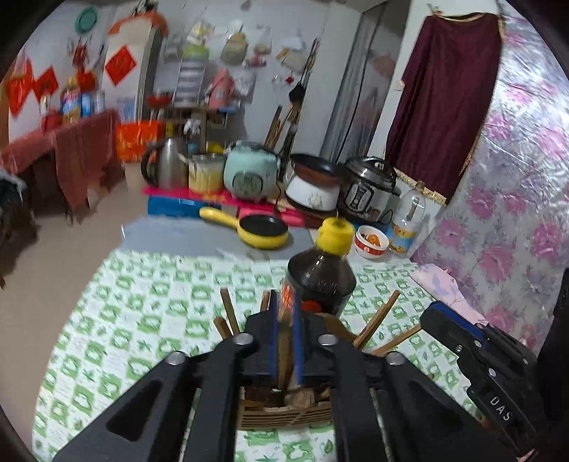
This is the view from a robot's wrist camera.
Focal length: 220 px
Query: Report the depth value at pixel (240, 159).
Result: About 77.7 cm.
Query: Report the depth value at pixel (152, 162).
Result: About 76.7 cm.
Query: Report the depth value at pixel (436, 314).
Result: About 12.1 cm.
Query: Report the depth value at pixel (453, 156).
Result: About 53.3 cm.
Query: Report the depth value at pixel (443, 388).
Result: About 29.6 cm.
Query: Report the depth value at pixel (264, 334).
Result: About 8.4 cm.
